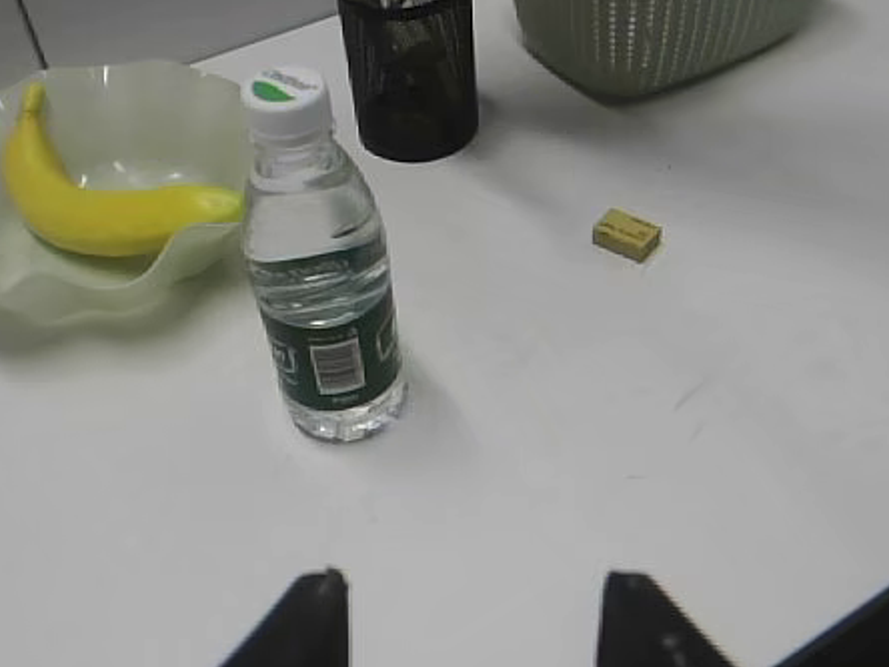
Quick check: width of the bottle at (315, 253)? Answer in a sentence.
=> To grasp the bottle at (315, 253), the gripper must open about 5.3 centimeters.
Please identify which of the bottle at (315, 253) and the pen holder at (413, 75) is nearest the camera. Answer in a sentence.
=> Between the bottle at (315, 253) and the pen holder at (413, 75), the one that comes first in depth is the bottle.
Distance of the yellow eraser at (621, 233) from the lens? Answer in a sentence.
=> The depth at the yellow eraser at (621, 233) is 52.6 centimeters.
